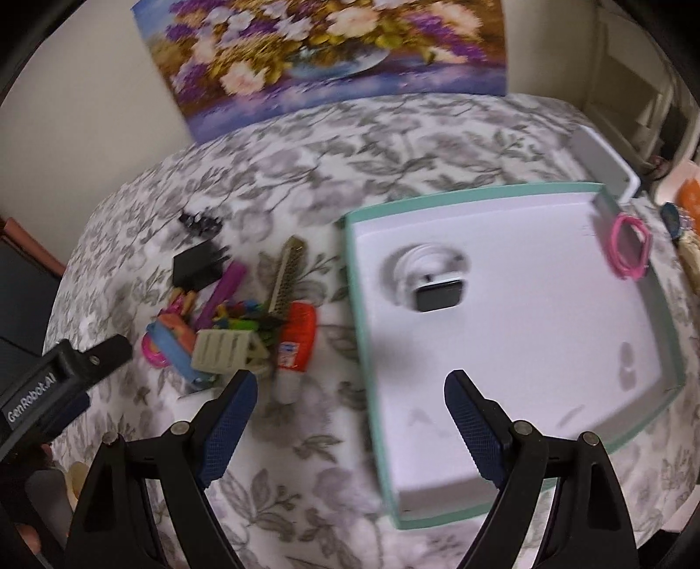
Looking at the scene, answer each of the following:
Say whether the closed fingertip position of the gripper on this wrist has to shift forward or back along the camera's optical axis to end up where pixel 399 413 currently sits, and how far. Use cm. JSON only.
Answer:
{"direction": "forward", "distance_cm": 3.8}

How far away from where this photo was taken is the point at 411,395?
0.171m

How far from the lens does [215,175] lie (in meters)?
0.339

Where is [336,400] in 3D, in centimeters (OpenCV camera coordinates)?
(-0.9, 7.1, 18.2)

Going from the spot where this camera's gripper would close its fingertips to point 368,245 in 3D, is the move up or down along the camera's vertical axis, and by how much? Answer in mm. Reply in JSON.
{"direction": "up", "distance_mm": 84}

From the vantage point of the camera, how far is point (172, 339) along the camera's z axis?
0.585 ft

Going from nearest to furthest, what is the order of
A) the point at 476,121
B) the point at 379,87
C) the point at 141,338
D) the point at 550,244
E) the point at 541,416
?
the point at 541,416 → the point at 550,244 → the point at 141,338 → the point at 476,121 → the point at 379,87

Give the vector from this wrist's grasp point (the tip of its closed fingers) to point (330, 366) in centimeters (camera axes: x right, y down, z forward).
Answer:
(-1.4, 1.2, 6.4)

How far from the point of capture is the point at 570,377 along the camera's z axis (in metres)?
0.144

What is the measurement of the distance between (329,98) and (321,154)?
6.65 inches

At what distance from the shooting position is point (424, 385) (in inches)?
6.77

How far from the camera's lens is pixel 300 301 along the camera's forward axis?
0.220 metres

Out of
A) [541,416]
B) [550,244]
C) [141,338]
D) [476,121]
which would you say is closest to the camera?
[541,416]

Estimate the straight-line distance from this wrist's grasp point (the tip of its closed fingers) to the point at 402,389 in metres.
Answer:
0.062

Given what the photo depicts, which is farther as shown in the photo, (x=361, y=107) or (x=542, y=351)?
(x=361, y=107)

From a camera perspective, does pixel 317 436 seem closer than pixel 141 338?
Yes

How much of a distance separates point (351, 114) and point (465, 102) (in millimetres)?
181

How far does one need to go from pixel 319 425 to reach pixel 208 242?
0.203 metres

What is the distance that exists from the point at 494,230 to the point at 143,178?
0.684 metres

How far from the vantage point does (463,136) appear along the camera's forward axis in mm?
265

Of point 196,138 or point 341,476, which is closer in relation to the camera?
point 341,476

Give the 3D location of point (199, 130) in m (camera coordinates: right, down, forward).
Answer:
(-0.292, -0.333, 0.386)

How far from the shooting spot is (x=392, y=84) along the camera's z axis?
0.322 meters

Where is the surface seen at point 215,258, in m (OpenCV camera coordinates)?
(-0.130, -0.041, 0.237)

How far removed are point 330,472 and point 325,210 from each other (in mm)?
229

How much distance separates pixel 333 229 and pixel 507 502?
0.779 ft

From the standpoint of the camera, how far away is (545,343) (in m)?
0.160
